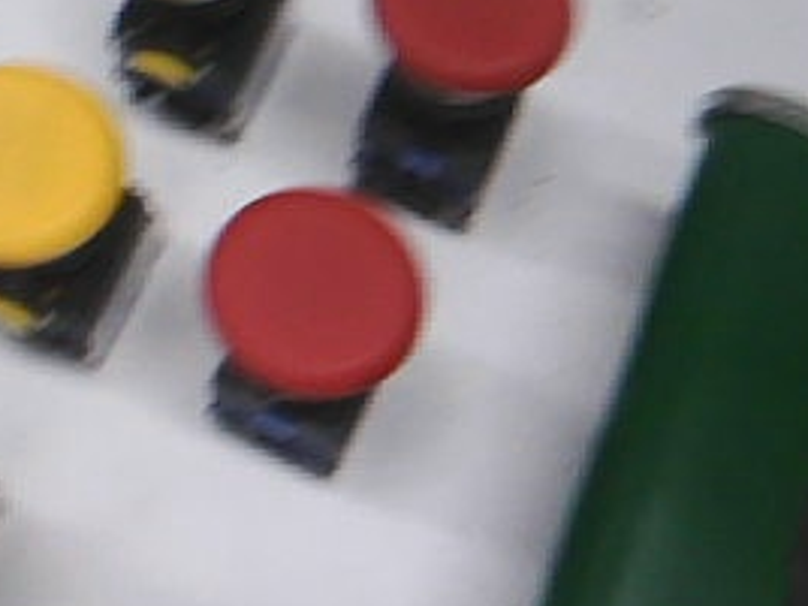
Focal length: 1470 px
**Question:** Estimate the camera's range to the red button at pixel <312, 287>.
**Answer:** Its depth is about 9.8 inches.

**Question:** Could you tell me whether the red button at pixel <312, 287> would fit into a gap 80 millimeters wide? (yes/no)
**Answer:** Yes

